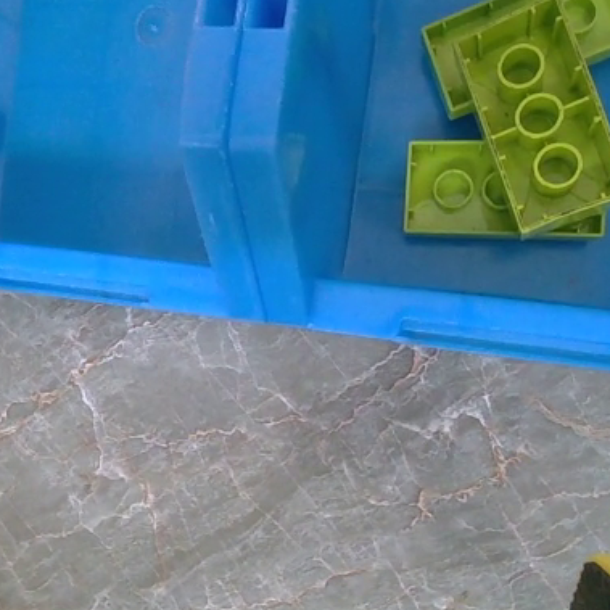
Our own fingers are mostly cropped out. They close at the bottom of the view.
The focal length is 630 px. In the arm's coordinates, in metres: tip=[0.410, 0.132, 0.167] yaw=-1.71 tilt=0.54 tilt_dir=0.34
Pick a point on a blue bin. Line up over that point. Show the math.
Blue bin: pixel (243, 142)
Going straight down, the gripper lands at: (375, 448)
Offset right in the picture: about -0.015 m
Offset up in the picture: about 0.080 m
Picture right, in the arm's axes = (cos(yaw), sin(yaw)) = (cos(-1.71), sin(-1.71)) = (-0.139, -0.990)
Picture up, in the arm's axes = (-sin(yaw), cos(yaw)) = (0.990, -0.139)
Move = offset right * picture right + offset up * picture up = -0.015 * (-0.139, -0.990) + 0.080 * (0.990, -0.139) = (0.081, 0.004) m
New position = tip + move = (0.410, 0.132) + (0.081, 0.004) = (0.491, 0.136) m
Distance to move = sqrt(0.081^2 + 0.004^2) = 0.081 m
Lined up already (within 0.02 m)? 0.081 >= 0.02, so no
